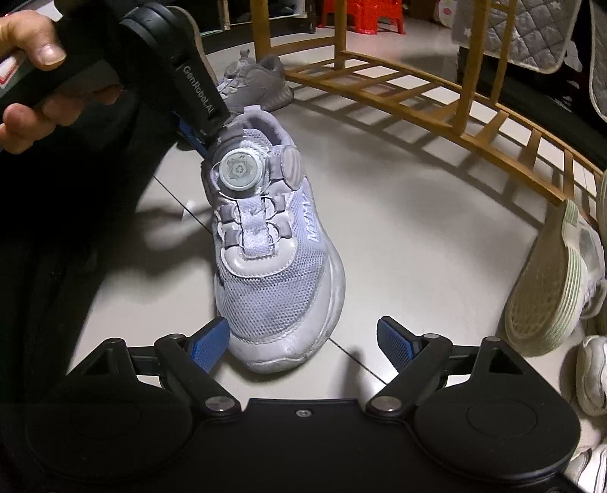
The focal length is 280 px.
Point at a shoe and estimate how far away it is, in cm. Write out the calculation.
Pixel: (279, 278)
Edge pixels: (216, 254), (320, 223)
Span in pixels = sqrt((320 - 216)^2 + (254 - 223)^2) = 109 px
True span ≈ 6.6 cm
Depth = focal length * true span / span in pixels = 280 * 6.6 / 109 = 17.0 cm
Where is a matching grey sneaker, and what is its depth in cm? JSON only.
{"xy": [249, 82], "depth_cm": 35.3}
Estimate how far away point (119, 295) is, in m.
0.221
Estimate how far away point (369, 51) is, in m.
0.754
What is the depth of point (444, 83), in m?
0.416
